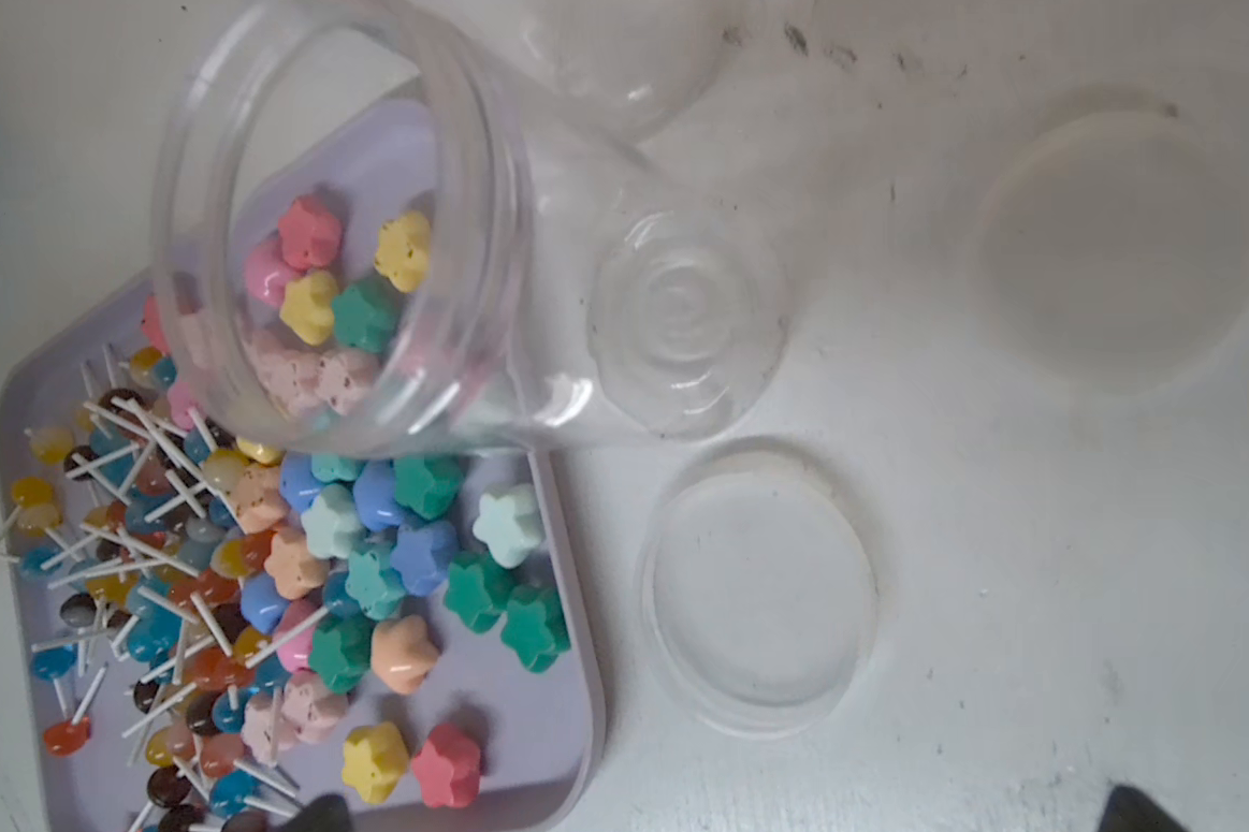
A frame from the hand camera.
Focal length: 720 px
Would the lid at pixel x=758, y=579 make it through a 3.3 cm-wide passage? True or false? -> false
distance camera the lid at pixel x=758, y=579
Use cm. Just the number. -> 19.8
